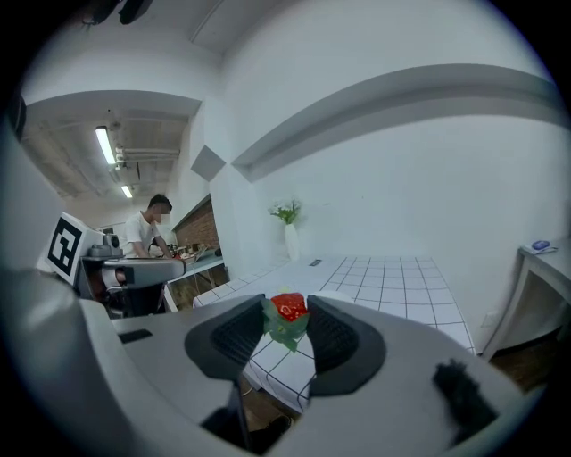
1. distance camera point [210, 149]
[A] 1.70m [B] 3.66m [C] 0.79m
C
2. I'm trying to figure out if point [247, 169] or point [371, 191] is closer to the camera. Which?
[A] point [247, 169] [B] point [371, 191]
B
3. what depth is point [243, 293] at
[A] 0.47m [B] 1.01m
A
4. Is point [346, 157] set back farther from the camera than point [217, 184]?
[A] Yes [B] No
B
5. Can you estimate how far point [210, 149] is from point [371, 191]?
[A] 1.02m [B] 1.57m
A
